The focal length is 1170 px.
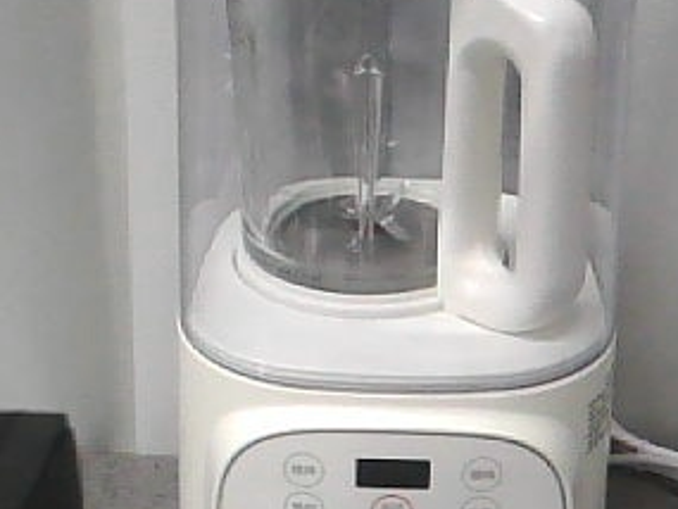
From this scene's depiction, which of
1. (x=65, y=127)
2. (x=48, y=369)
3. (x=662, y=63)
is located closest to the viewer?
(x=662, y=63)

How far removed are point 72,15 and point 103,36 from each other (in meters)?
0.019

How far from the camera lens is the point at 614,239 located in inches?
24.31

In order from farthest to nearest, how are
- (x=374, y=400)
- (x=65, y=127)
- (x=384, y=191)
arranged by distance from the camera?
1. (x=65, y=127)
2. (x=384, y=191)
3. (x=374, y=400)

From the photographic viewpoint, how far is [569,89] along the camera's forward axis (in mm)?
450

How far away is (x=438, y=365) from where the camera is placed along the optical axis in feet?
1.590

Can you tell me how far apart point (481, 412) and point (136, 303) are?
27.0 cm

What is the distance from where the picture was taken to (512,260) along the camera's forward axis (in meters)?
0.508

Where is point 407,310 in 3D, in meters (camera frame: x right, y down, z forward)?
(0.030, 0.024, 0.512)

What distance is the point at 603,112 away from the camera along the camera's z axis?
47.4 cm

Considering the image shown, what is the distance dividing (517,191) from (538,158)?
0.048m

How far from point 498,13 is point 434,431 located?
168mm

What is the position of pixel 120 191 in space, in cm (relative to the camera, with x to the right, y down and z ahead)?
(-12.2, -3.5, 66.8)

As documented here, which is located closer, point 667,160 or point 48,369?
point 667,160

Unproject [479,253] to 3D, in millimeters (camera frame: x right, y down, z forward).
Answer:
(62, 0, 515)

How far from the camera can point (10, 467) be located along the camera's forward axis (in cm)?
10.1

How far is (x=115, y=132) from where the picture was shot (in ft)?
2.153

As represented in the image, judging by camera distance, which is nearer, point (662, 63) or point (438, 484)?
point (438, 484)

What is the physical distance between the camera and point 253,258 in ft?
1.812

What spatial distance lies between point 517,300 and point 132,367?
296mm

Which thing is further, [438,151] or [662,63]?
[662,63]

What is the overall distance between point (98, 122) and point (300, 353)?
0.235 metres

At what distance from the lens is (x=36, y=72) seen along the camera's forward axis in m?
0.637
